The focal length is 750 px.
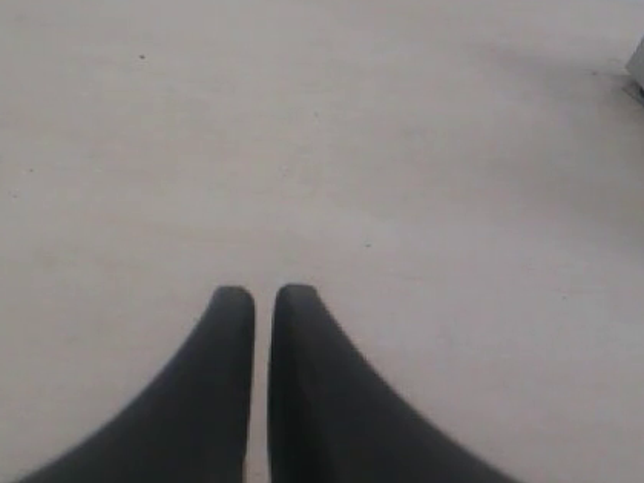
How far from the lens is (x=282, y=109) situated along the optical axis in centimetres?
44.6

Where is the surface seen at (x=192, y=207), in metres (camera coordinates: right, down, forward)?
(-0.063, -0.016, 0.365)

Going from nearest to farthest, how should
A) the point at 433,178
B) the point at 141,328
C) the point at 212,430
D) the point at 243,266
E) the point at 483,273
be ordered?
1. the point at 212,430
2. the point at 141,328
3. the point at 243,266
4. the point at 483,273
5. the point at 433,178

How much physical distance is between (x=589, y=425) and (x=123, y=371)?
0.631ft

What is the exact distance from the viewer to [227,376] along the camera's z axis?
0.088 metres

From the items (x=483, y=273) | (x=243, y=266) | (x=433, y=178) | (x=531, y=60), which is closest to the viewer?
(x=243, y=266)

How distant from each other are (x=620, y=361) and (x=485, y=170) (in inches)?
5.29

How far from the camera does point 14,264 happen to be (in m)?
0.312

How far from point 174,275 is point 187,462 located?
26.9cm

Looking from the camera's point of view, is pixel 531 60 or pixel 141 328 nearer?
pixel 141 328

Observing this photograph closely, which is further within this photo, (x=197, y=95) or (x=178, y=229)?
(x=197, y=95)

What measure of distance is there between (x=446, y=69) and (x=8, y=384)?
1.218ft

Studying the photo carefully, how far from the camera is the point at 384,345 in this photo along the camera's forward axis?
33.4 cm

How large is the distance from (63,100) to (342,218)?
0.165 metres

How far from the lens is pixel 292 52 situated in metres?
0.499

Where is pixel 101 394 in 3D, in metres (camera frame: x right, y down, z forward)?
(-0.082, 0.056, 0.283)

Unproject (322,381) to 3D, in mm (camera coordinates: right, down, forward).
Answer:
(0, 16, 87)

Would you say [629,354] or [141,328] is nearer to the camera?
[141,328]

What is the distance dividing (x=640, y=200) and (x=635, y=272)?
0.233ft

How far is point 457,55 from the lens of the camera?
554 mm

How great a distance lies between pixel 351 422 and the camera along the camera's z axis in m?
0.078

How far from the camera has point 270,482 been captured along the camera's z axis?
0.214 feet

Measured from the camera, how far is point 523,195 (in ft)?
1.451
